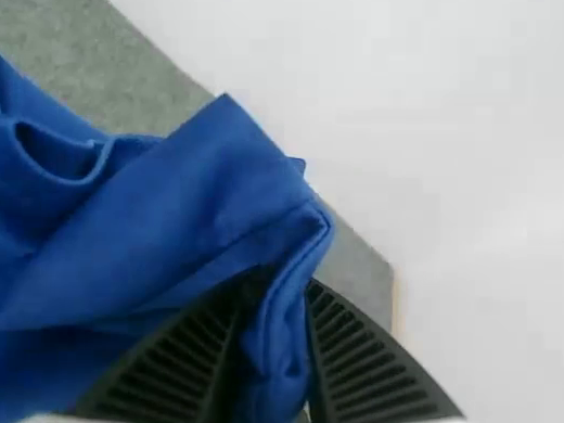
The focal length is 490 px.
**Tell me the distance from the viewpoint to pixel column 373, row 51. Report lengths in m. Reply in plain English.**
Maybe 0.544 m.

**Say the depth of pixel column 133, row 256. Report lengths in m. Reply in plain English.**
Roughly 0.127 m from the viewpoint.

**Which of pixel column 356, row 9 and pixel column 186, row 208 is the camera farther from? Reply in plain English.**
pixel column 356, row 9

